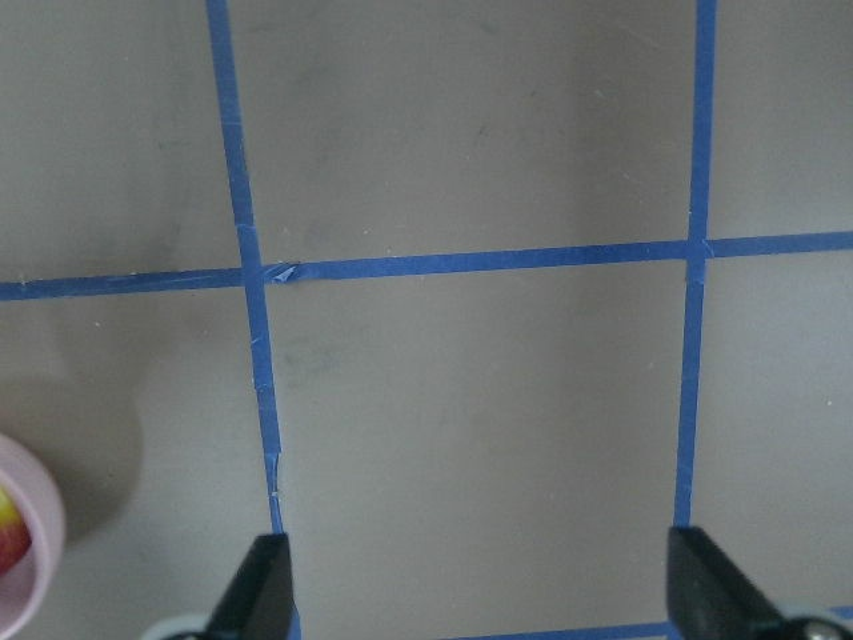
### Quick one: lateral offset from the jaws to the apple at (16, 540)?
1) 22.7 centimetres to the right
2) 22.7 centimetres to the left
2)

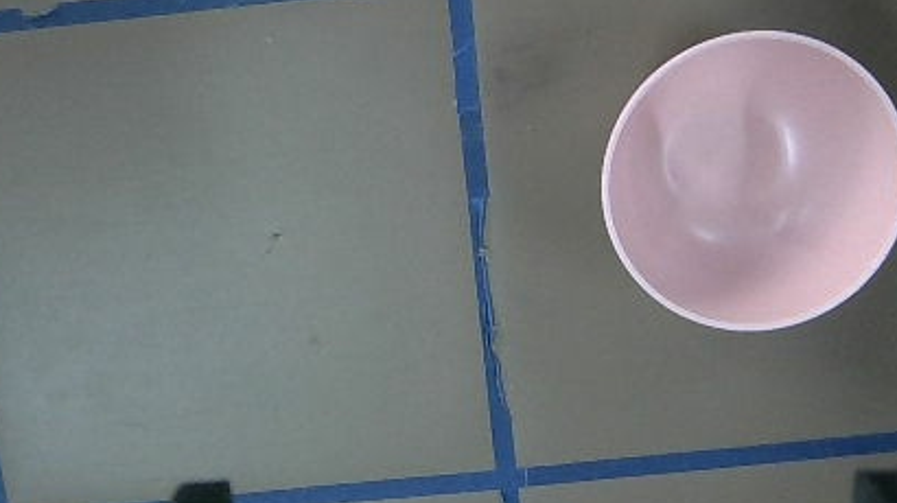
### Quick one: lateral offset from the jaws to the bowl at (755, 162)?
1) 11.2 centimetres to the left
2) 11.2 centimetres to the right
2)

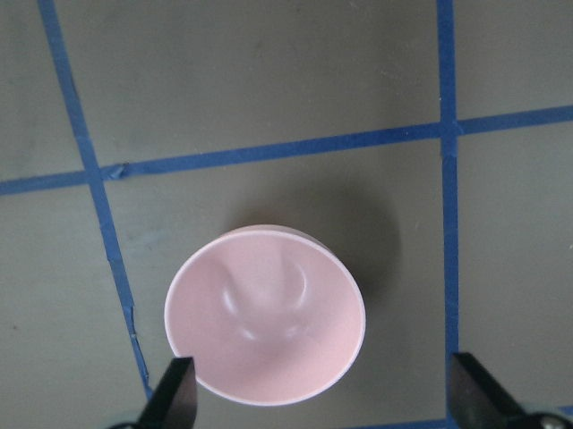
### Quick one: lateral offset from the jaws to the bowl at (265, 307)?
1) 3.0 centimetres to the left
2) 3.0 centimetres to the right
1)

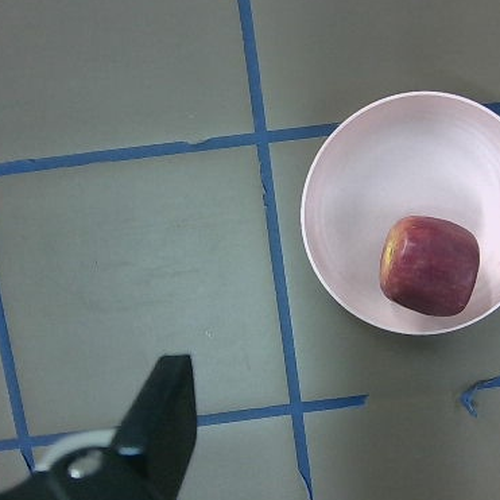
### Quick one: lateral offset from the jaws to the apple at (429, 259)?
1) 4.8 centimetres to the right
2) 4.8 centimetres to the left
1)

